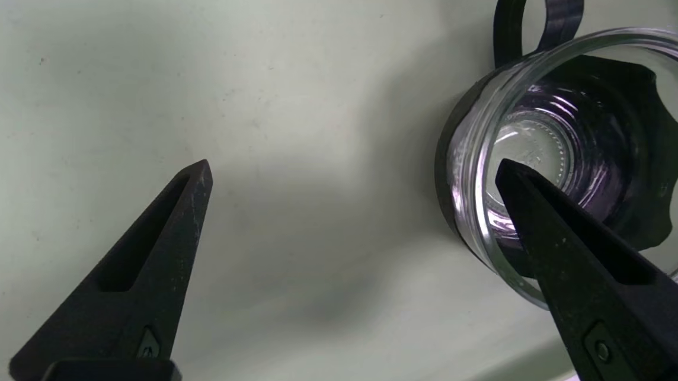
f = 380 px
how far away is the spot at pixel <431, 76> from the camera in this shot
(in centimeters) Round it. I'd say 15 centimeters.
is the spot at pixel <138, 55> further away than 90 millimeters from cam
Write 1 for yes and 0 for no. 1
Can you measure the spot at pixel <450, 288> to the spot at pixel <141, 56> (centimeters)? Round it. It comes to 15 centimeters.
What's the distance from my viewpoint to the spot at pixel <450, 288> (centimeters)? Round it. Roughly 16 centimeters.
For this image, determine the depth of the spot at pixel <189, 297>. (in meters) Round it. 0.15 meters, roughly.
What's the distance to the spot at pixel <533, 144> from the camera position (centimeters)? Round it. Approximately 14 centimeters.
